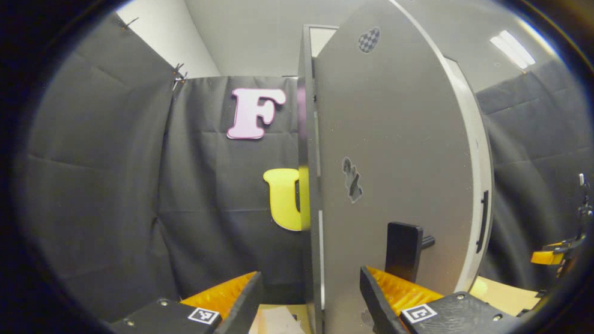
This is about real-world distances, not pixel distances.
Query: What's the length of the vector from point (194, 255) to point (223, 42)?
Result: 242.9 cm.
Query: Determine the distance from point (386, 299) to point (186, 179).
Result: 84.9 cm.
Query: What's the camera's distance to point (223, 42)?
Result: 173.6 cm.
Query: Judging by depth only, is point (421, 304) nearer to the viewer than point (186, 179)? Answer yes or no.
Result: Yes.
